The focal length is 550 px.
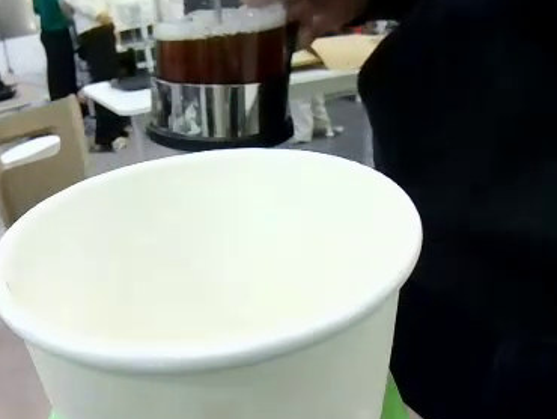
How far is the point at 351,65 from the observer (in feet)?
5.610

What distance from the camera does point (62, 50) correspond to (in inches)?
164.63

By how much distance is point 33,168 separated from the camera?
49.4 centimetres

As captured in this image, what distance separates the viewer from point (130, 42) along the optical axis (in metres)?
4.699

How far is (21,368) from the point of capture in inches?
18.50

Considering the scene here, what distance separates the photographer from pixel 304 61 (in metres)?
1.728

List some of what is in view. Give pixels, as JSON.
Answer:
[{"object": "cup", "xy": [213, 326]}]

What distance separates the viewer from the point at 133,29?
4677mm

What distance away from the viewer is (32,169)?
0.494 m
